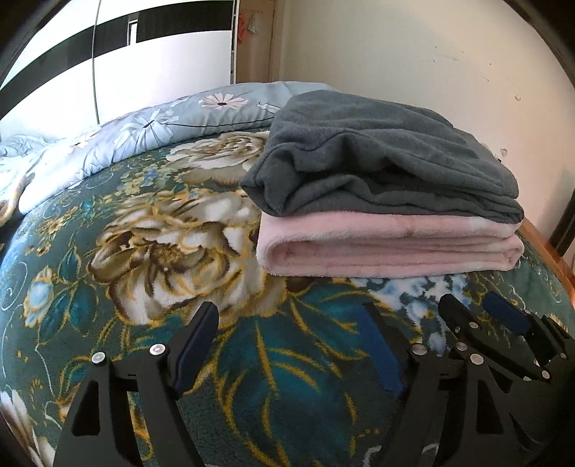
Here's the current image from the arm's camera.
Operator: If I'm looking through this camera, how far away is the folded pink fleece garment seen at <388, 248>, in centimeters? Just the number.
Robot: 14.4
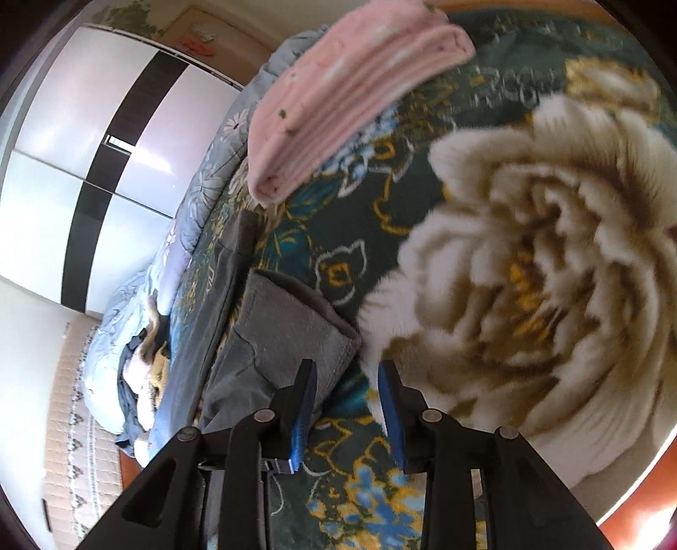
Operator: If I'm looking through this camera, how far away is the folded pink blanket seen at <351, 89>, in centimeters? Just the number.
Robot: 18.5
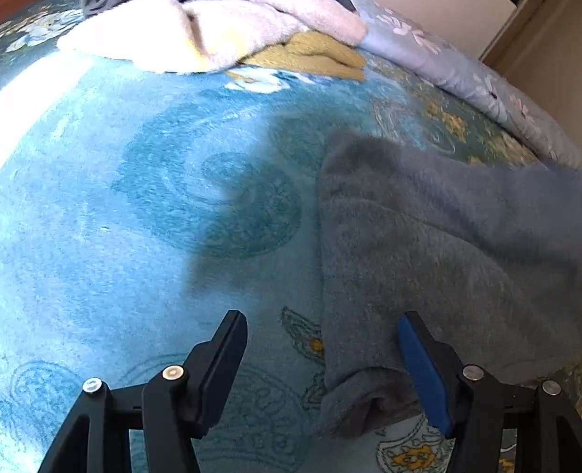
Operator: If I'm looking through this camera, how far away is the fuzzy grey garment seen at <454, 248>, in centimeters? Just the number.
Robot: 15.3
